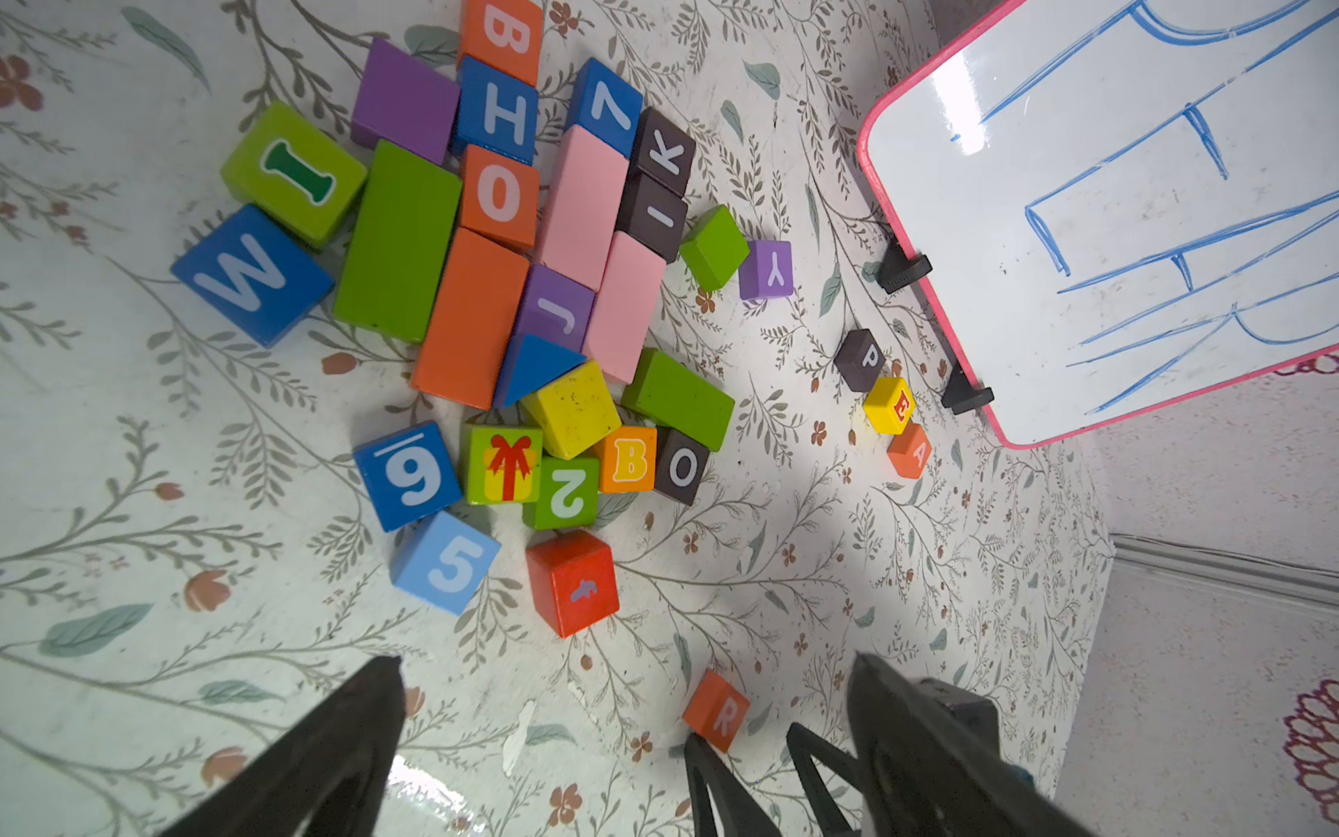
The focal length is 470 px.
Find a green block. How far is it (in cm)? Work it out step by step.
Position in the image: (290, 172)
Edges: (267, 214), (325, 135)
Size in pixels = √((325 − 267)² + (214 − 135)²) = 98 px
Physical size ≈ 3.0 cm
Distance = focal length × physical size ÷ size in pixels = 470 × 3.0 ÷ 98 = 14.4 cm
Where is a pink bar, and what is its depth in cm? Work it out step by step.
Position in the image: (634, 271)
Edges: (595, 300), (652, 316)
Size in pixels = √((652 − 595)² + (316 − 300)²) = 59 px
Physical size ≈ 2.9 cm
Distance = focal length × physical size ÷ size in pixels = 470 × 2.9 ÷ 59 = 23.1 cm
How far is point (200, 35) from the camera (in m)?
0.14
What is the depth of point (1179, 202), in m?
0.29
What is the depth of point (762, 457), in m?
0.30
